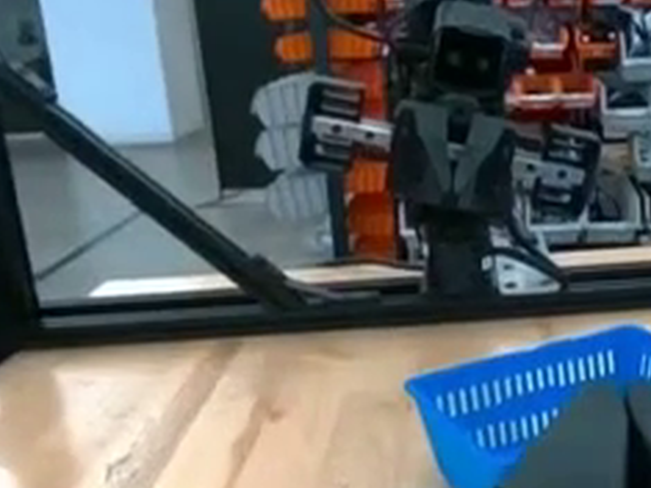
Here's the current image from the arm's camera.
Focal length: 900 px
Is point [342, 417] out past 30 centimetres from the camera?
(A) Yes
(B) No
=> A
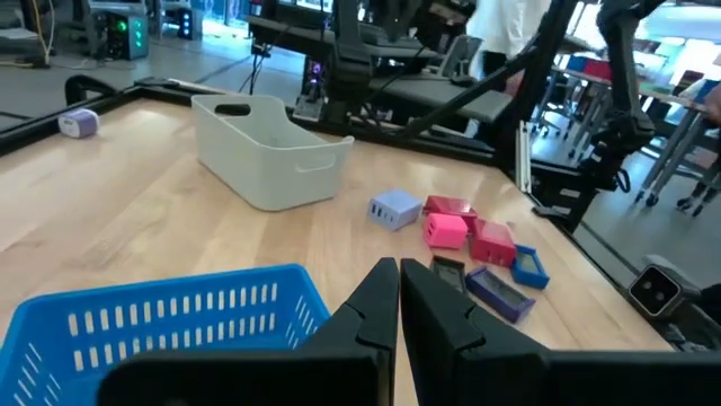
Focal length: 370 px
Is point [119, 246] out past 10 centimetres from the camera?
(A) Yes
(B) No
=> A
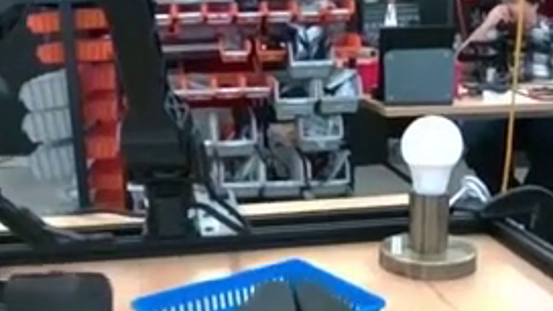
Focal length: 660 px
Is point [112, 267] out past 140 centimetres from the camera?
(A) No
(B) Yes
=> A
